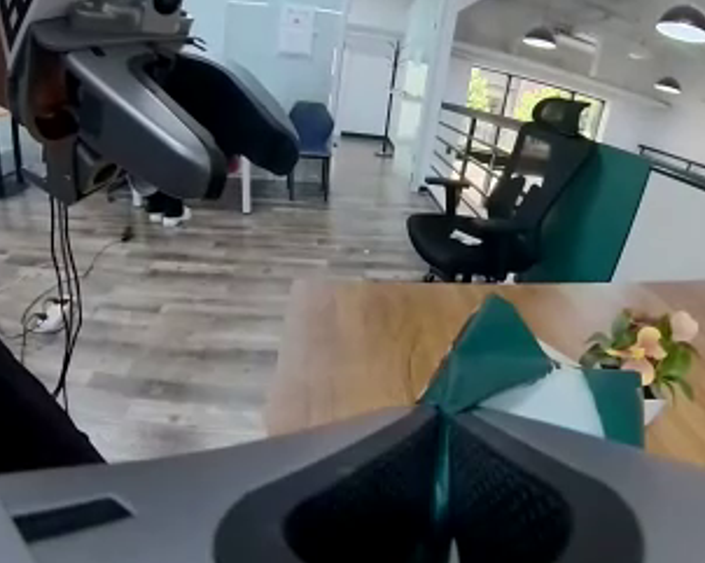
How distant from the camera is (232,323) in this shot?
1.681m

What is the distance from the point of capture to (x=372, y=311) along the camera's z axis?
0.503 metres

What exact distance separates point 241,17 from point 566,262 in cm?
344.4

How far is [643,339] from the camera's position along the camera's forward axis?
0.864 feet

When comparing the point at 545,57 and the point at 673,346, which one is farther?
the point at 545,57

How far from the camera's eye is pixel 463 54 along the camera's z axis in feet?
14.386

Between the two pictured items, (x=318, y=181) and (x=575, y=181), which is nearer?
(x=575, y=181)

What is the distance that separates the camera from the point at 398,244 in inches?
98.87

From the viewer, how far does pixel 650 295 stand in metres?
0.553

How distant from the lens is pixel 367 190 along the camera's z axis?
3569mm

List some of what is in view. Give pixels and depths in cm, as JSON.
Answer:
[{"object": "plant", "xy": [647, 342], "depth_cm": 26.0}, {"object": "pack", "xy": [500, 351], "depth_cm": 12.0}]

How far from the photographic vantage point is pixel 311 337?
0.454m

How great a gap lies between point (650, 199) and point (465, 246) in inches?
30.42

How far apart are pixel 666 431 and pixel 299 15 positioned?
376.9 centimetres

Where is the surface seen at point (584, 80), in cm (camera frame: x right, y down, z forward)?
(362.5, -324.9, 427.2)

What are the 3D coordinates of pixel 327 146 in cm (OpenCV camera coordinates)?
(-24.8, -117.2, 299.9)

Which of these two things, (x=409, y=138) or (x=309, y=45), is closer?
(x=309, y=45)

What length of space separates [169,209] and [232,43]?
5.627 feet
